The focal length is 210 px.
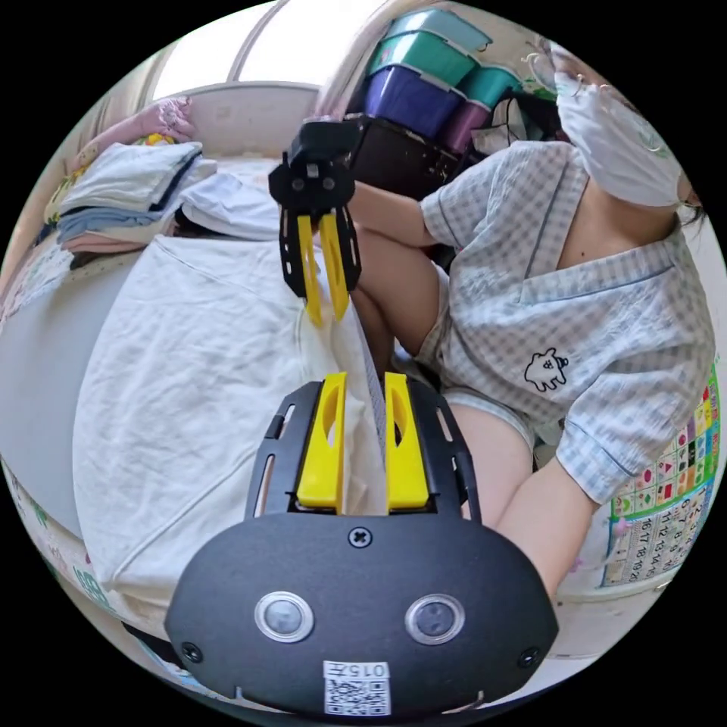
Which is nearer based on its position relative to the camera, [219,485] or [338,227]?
[219,485]

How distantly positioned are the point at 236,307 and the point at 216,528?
0.225 metres

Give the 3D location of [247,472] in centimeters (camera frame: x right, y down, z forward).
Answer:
(-9.6, 8.2, 14.4)

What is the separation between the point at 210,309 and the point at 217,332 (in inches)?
1.50

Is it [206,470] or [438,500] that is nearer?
[438,500]

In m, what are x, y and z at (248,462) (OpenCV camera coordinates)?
(-0.097, 0.075, 0.149)

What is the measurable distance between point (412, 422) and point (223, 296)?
26.0cm

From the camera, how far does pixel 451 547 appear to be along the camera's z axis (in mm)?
41

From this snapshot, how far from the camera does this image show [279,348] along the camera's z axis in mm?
212

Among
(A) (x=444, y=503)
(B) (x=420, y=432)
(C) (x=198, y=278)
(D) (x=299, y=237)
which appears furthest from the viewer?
(C) (x=198, y=278)

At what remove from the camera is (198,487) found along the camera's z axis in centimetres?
12.1

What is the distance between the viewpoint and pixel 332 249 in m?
0.178

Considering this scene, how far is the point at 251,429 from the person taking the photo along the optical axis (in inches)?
6.45

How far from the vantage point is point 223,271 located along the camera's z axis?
0.775 feet

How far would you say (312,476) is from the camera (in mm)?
67

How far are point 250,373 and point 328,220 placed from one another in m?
0.162

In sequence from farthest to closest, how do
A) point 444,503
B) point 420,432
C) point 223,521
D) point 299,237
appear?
point 299,237 → point 223,521 → point 420,432 → point 444,503

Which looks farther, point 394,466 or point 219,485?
point 219,485

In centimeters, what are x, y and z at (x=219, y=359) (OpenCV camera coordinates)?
(-14.6, -1.1, 18.2)

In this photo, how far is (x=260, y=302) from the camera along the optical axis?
23.1 centimetres

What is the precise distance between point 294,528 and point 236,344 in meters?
0.203

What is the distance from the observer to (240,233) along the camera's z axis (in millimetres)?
274

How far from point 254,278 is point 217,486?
255 millimetres
